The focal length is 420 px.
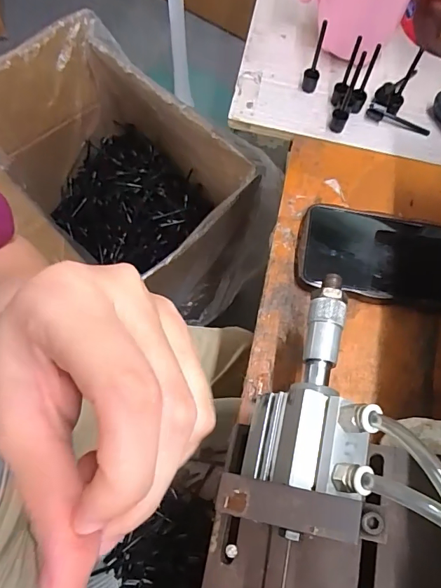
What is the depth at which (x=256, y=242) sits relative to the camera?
0.807m

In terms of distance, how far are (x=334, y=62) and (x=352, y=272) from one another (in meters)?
0.240

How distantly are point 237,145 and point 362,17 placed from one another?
0.364 metres

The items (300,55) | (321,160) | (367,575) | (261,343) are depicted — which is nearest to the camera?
(367,575)

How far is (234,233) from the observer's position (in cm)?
81.7

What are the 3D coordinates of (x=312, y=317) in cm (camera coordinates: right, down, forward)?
(5.9, 1.6, 26.6)

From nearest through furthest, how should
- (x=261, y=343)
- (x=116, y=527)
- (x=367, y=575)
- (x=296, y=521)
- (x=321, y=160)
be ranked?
(x=116, y=527), (x=296, y=521), (x=367, y=575), (x=261, y=343), (x=321, y=160)

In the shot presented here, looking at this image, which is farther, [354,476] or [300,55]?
[300,55]

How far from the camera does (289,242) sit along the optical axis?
36.9 cm

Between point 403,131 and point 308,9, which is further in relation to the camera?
point 308,9

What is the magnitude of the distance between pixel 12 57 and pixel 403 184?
744 mm

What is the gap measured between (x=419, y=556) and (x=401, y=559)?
1.1cm

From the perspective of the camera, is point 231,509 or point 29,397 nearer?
point 29,397

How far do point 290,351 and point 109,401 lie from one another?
0.792ft

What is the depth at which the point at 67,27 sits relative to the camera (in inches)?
33.97

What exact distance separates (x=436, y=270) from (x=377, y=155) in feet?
0.419

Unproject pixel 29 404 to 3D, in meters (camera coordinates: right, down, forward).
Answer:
(-0.058, 0.035, 0.130)

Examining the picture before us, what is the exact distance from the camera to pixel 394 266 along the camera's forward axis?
35.0cm

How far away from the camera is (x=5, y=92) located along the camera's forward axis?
871 millimetres

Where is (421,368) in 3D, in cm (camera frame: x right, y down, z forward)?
(16.4, 6.1, 32.8)

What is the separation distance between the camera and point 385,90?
1.410 feet

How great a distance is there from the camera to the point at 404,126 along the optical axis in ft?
1.387

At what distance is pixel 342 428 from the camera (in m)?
0.215
